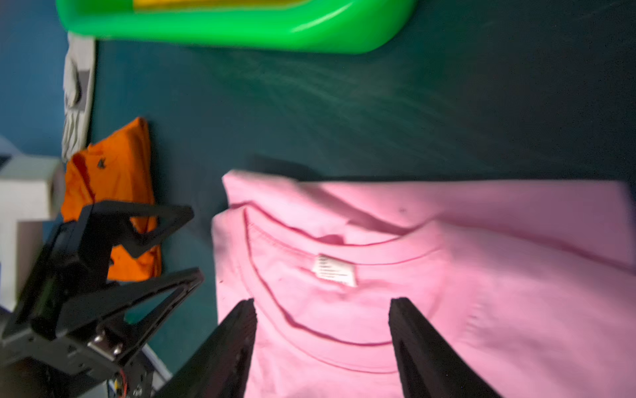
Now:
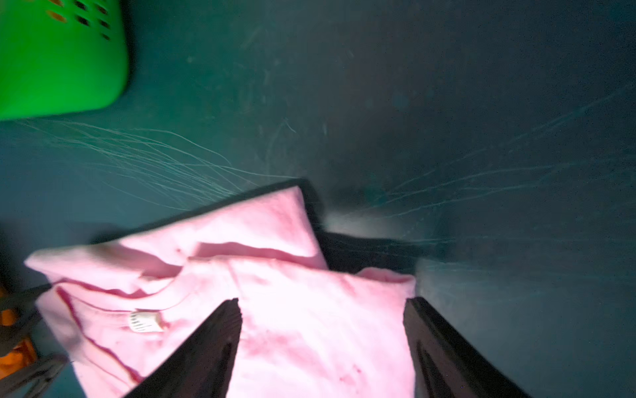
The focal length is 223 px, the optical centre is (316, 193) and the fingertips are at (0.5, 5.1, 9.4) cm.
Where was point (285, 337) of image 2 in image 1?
[540, 343]
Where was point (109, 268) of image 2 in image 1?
[314, 206]
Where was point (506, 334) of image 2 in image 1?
out of view
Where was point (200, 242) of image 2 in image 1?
[441, 209]
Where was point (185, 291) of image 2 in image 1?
[413, 253]
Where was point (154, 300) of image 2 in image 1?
[355, 252]
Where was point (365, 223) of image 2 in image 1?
out of view
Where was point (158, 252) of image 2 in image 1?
[373, 206]
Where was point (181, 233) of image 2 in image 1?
[415, 194]
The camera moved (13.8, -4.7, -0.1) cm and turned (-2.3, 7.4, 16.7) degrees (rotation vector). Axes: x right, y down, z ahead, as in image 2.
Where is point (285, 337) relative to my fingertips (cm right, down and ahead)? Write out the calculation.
In image 1: (540, 343)
Lens distortion: small
Without the rotation = (540, 343) rotated by (2.3, -7.4, -16.7) degrees = (512, 257)
Parallax in x = 512 - 285 = 227 px
Pixels from centre = 512 - 316 = 196 px
Depth = (focal length * move right - pixels from centre * move ahead) / parallax = (223 * 13.8 - 196 * (-0.1)) / 227 = (3077.4 - (-19.6)) / 227 = 3097 / 227 = 13.6 cm
Right of the camera: about -1.9 cm
Down from the camera: about 8.1 cm
Offset = (right, down, depth) - fingertips = (-1.9, 8.1, 13.6) - (0.5, 5.1, 9.4) = (-2.4, 3.0, 4.2) cm
Between the fingers? no
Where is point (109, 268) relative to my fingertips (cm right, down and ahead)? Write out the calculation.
In image 1: (314, 206)
Lens distortion: small
Without the rotation = (314, 206) rotated by (2.3, -7.4, -16.7) degrees = (288, 201)
Parallax in x = 288 - 109 = 179 px
Pixels from centre = 288 - 316 = -28 px
Depth = (focal length * move right - pixels from centre * move ahead) / parallax = (223 * 13.8 - (-28) * (-0.1)) / 179 = (3077.4 - 2.8) / 179 = 3074.6 / 179 = 17.2 cm
Right of the camera: about -16.1 cm
Down from the camera: about 5.4 cm
Offset = (right, down, depth) - fingertips = (-16.1, 5.4, 17.2) - (0.5, 5.1, 9.4) = (-16.6, 0.3, 7.8) cm
Between the fingers? no
